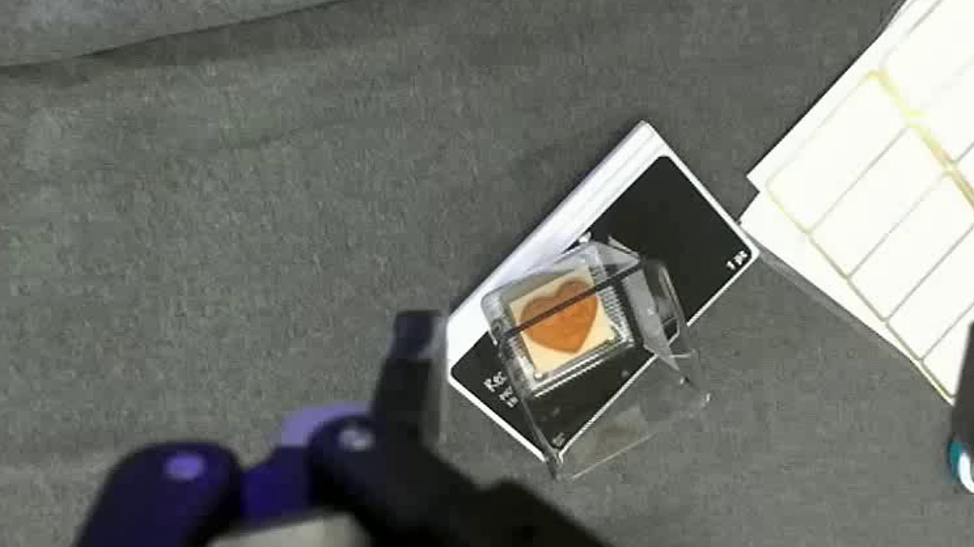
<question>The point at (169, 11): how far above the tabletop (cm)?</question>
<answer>Its height is 2.6 cm.</answer>
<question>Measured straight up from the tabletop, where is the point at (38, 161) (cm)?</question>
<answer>It's 0.0 cm up.</answer>
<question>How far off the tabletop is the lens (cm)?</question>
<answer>It's 53.1 cm up.</answer>
